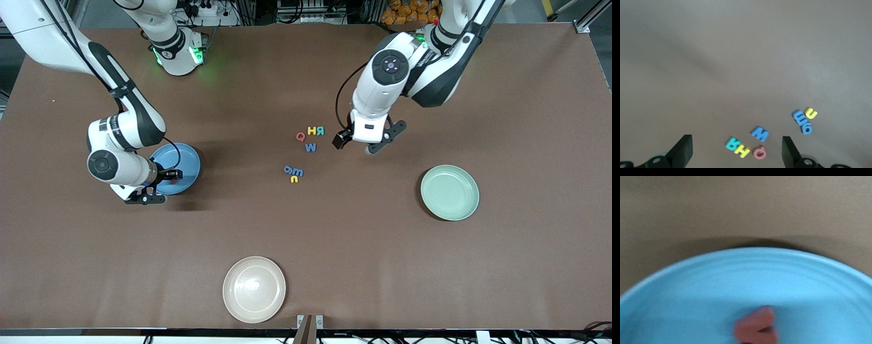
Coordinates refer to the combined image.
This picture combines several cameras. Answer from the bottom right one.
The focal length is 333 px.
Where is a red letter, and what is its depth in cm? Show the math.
Pixel: (758, 335)
Edges: (738, 341), (777, 335)
Apparent size = √((777 - 738)² + (341 - 335)²) = 39 px
Physical size ≈ 2.2 cm
Distance from the camera = focal length × physical size / apparent size = 333 × 2.2 / 39 = 18.8 cm
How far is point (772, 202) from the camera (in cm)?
16.9
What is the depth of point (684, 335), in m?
0.189
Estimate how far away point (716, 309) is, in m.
0.185
